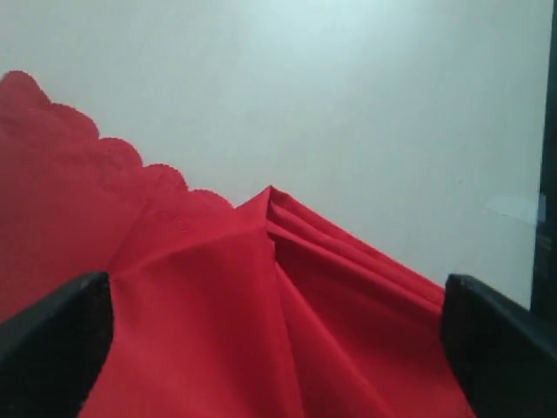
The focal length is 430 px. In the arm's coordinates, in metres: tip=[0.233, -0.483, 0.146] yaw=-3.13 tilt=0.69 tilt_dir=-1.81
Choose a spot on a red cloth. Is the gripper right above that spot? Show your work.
Red cloth: at (262, 314)
Spot straight below the gripper: (236, 314)
Gap right in the picture: about 0.013 m
Gap up in the picture: about 0.000 m
Picture right, in the arm's axes = (cos(yaw), sin(yaw)) = (cos(-3.13), sin(-3.13)) = (-1.000, -0.012)
Picture up, in the arm's axes = (-sin(yaw), cos(yaw)) = (0.012, -1.000)
Move = gap right * picture right + gap up * picture up = 0.013 * (-1.000, -0.012) + 0.000 * (0.012, -1.000) = (-0.013, 0.000) m
New position = tip + move = (0.233, -0.483) + (-0.013, 0.000) = (0.220, -0.483) m
Distance to move = sqrt((-0.013)^2 + 0.000^2) = 0.013 m
Lined up (within 0.02 m)? 0.013 < 0.02, so yes
